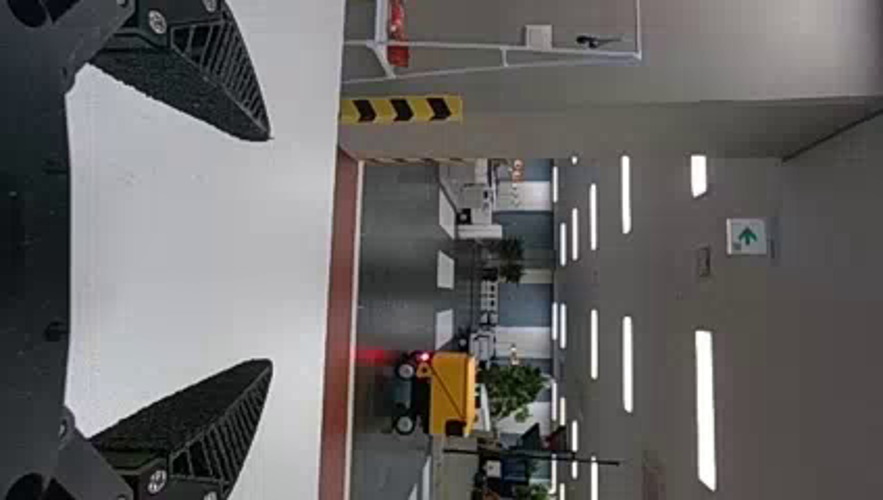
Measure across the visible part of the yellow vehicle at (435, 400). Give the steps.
True span ≈ 73.5 cm
Endpoints: (435, 353), (435, 434)
Span in the image = 434 − 353 = 81 px
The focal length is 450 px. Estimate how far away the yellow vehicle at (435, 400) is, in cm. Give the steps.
Distance from the camera = focal length × true span / span in the image = 450 × 73.5 / 81 = 408.3 cm
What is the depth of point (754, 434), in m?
3.012
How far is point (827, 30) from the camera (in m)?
1.992
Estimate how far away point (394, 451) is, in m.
4.377
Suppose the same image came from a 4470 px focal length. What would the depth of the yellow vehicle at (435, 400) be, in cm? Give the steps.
Distance from the camera = focal length × true span / span in the image = 4470 × 73.5 / 81 = 4056.1 cm
